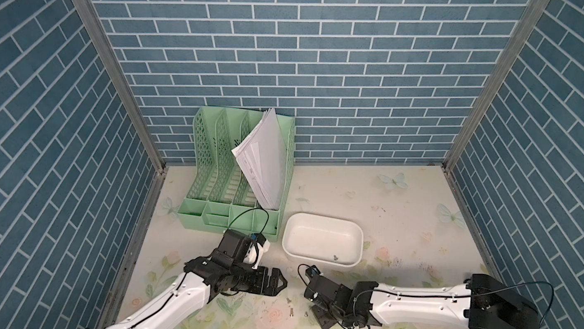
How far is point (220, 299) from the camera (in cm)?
88.3
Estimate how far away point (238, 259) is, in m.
0.672
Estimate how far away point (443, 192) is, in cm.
115.3
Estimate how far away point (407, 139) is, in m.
1.184
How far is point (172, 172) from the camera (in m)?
1.211
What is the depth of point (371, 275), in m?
0.939
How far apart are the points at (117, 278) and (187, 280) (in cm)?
57.1
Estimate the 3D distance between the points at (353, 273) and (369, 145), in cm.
52.4
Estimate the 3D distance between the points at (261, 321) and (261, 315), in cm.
1.6
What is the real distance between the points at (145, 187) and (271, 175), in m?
0.539
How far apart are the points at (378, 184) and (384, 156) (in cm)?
13.6
